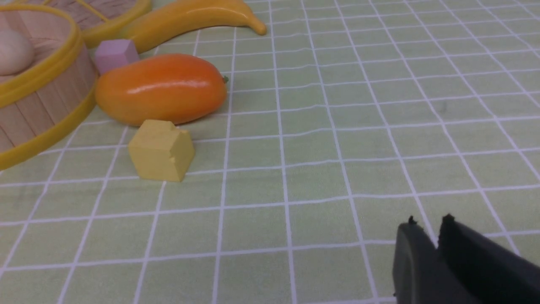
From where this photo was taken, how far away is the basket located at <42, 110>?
Looking through the camera, the basket located at <42, 110> is about 333 mm away.
